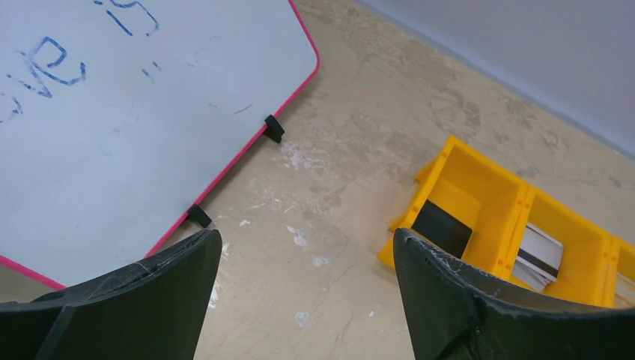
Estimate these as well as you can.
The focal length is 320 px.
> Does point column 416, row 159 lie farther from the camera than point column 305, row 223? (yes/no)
yes
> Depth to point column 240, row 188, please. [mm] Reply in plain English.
About 420 mm from the camera.
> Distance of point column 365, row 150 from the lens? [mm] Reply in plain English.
Its depth is about 479 mm.
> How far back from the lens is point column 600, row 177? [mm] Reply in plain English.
About 545 mm.
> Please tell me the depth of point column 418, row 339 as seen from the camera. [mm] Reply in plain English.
Close to 111 mm.
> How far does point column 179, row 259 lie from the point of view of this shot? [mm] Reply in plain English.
Looks like 104 mm.
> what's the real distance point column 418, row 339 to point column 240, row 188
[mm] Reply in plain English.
They're about 342 mm apart.
